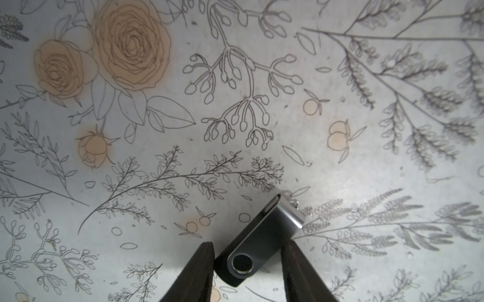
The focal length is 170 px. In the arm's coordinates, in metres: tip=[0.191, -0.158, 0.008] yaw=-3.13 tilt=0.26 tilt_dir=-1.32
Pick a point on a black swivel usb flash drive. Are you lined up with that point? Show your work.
Black swivel usb flash drive: at (261, 235)
Going straight down, the gripper lands at: (245, 248)
Gap right in the picture ≈ 0.008 m
Gap up in the picture ≈ 0.013 m
Picture right, in the arm's axes = (cos(yaw), sin(yaw)) = (cos(-3.13), sin(-3.13)) = (-1.000, -0.012)
Picture up, in the arm's axes = (-sin(yaw), cos(yaw)) = (0.012, -1.000)
Move = gap right · picture right + gap up · picture up = 0.008 · (-1.000, -0.012) + 0.013 · (0.012, -1.000) = (-0.008, -0.013) m
Target = tip + move = (0.191, -0.158) + (-0.008, -0.013) = (0.183, -0.171) m
Distance to move = √((-0.008)² + (-0.013)²) = 0.015 m
Lined up (within 0.02 m)? 0.015 < 0.02, so yes
